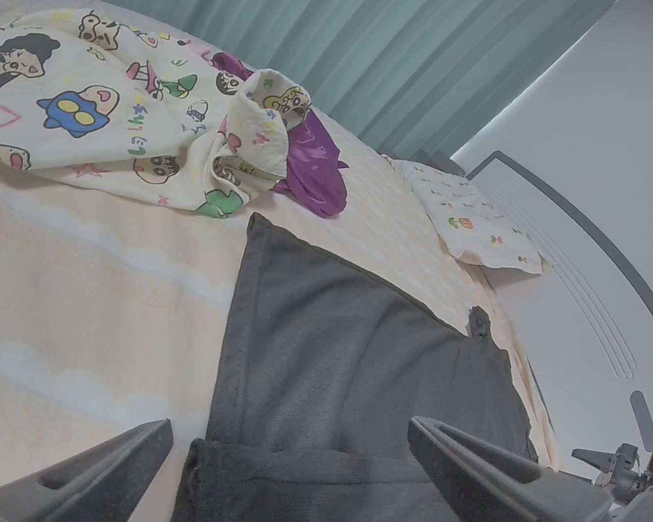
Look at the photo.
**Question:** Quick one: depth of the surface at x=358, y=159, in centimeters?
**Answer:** Approx. 73.3 centimeters

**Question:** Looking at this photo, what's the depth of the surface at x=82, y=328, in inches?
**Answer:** Approx. 3.1 inches

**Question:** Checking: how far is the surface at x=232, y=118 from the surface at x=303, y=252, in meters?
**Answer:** Approx. 0.114 meters

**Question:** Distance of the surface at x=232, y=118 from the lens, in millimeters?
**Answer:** Approx. 162 millimeters

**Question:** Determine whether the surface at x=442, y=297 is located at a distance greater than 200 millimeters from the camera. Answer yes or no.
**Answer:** Yes

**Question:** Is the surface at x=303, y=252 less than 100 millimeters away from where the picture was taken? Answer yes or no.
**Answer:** No

